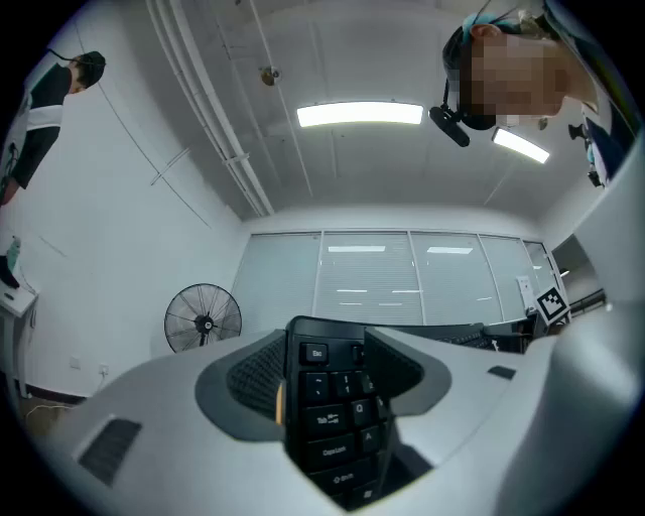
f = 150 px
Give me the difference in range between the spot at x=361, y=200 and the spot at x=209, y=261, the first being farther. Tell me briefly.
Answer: 288 millimetres, approximately.
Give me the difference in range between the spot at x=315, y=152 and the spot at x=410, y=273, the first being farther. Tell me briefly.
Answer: 460 millimetres, approximately.
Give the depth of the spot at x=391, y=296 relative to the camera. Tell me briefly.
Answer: The spot at x=391, y=296 sits about 979 millimetres away.
